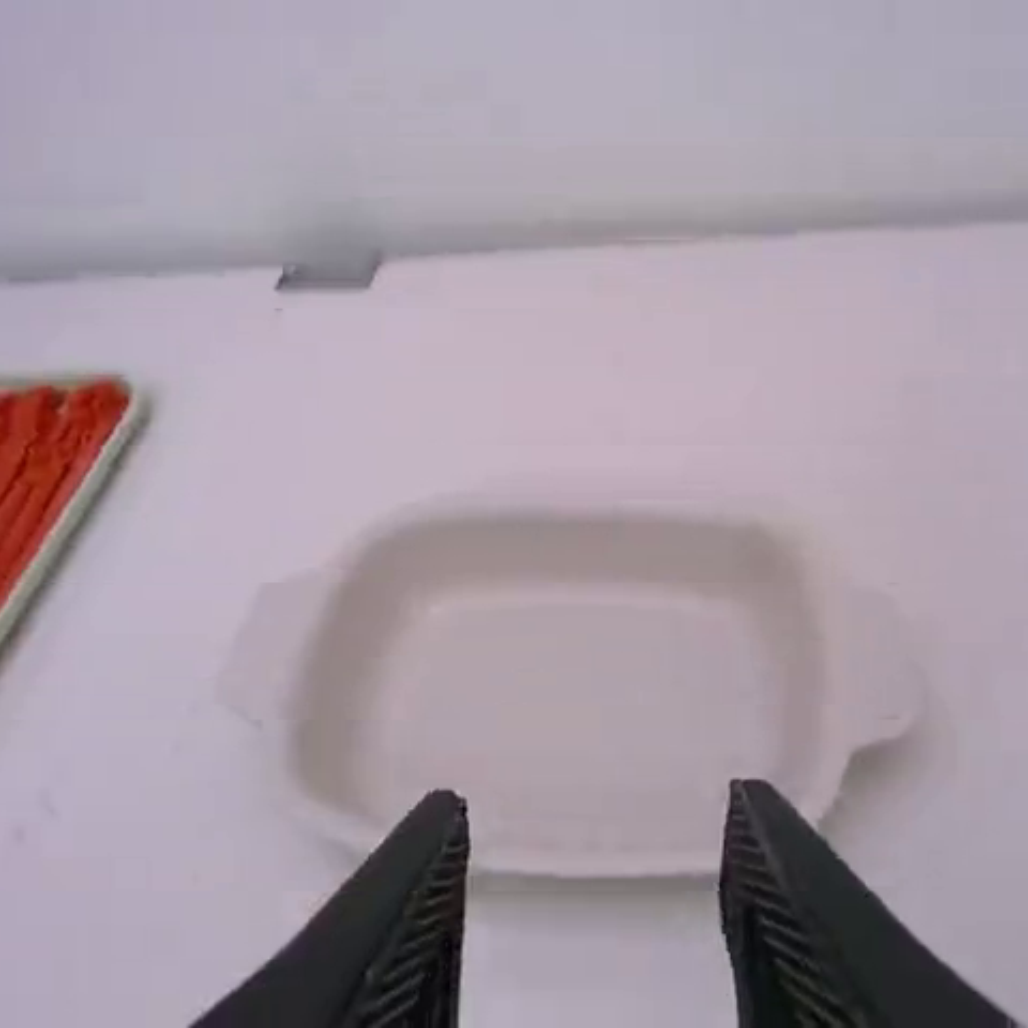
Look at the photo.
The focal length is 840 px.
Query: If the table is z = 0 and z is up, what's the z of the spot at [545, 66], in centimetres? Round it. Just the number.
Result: 10
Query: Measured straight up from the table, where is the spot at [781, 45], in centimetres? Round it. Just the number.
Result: 10
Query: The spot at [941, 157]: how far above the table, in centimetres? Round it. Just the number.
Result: 4
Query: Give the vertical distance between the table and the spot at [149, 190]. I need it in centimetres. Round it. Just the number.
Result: 5
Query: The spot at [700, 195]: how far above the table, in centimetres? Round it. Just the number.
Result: 2
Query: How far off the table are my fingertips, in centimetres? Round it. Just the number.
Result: 19
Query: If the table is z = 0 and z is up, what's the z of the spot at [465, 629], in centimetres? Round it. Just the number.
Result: 0
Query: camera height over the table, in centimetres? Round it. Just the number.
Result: 29
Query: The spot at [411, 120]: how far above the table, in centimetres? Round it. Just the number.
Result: 8
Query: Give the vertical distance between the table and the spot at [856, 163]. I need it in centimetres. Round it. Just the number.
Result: 4
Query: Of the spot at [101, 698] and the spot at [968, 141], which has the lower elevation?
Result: spot at [101, 698]
